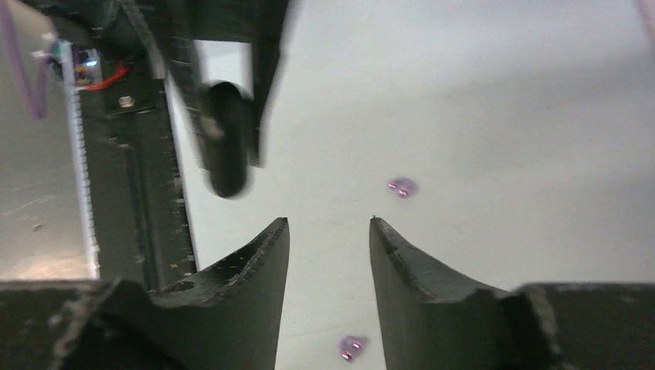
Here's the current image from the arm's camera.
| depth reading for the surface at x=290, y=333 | 42.1 centimeters |
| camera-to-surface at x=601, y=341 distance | 3.1 centimeters |
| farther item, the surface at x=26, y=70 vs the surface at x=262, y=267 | the surface at x=26, y=70 |
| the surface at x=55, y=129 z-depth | 44.5 centimeters |
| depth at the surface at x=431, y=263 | 9.3 centimeters |
